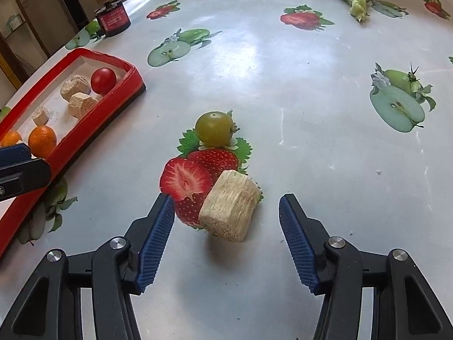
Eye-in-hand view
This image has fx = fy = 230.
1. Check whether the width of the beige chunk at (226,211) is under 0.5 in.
No
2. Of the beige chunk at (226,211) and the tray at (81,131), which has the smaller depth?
The beige chunk
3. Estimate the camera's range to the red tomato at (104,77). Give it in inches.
8.9 in
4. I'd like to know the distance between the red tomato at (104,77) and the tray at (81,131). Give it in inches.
3.0 in
